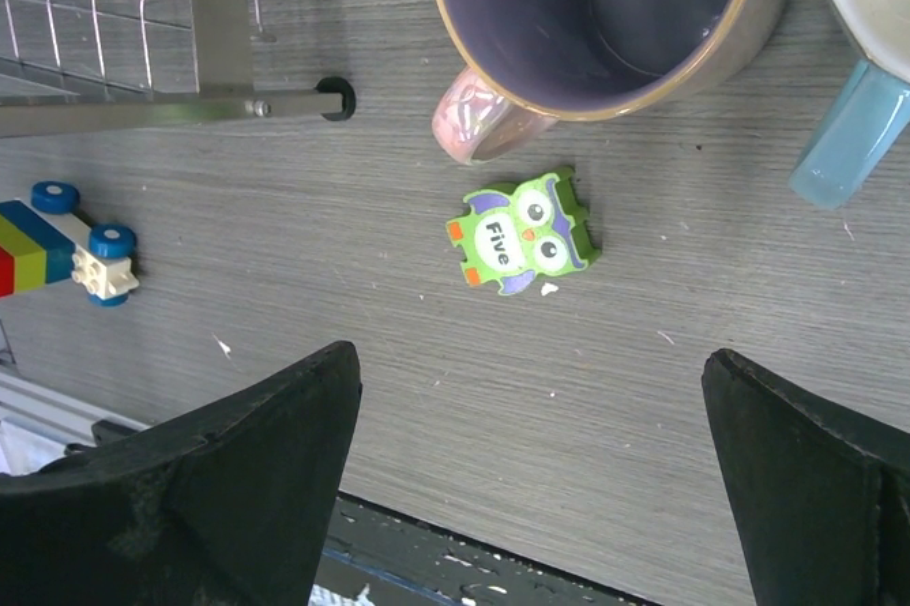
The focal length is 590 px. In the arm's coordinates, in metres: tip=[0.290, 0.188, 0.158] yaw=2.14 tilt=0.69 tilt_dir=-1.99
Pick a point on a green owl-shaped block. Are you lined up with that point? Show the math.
Green owl-shaped block: at (522, 232)
Going straight down, the gripper lands at: (664, 237)
Gap right in the image ≈ -0.065 m
Gap up in the image ≈ 0.000 m
Image right, in the arm's axes = (cos(yaw), sin(yaw)) = (cos(2.14), sin(2.14)) = (-0.539, 0.842)
Image up, in the arm's axes = (-sin(yaw), cos(yaw)) = (-0.842, -0.539)
Move = gap right · image right + gap up · image up = -0.065 · (-0.539, 0.842) + 0.000 · (-0.842, -0.539) = (0.035, -0.055) m
New position = tip + move = (0.290, 0.188) + (0.035, -0.055) = (0.325, 0.133) m
Distance to move = √(0.035² + (-0.055)²) = 0.065 m
Lined up (within 0.02 m)? 0.065 ≥ 0.02, so no
